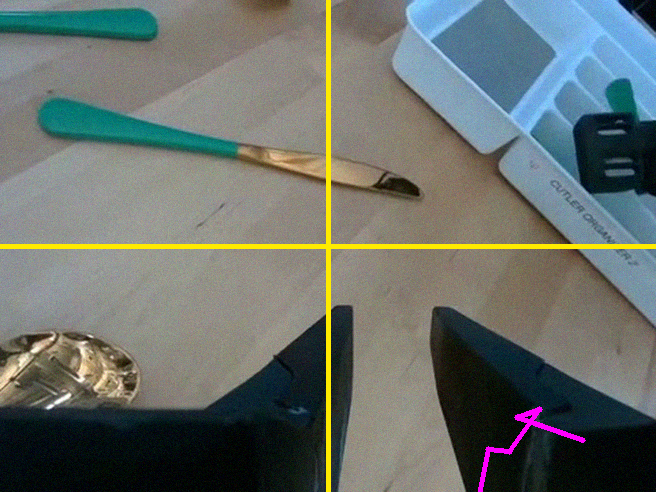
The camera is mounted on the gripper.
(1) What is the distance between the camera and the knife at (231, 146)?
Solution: About 26.2cm.
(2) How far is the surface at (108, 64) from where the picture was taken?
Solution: About 25.7cm.
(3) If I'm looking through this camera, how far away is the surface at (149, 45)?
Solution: About 27.3cm.
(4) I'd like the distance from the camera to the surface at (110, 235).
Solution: About 21.9cm.
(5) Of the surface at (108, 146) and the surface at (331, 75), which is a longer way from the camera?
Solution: The surface at (331, 75).
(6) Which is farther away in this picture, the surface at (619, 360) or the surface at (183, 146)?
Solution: The surface at (619, 360).
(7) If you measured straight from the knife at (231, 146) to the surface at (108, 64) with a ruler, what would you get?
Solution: About 8.4cm.
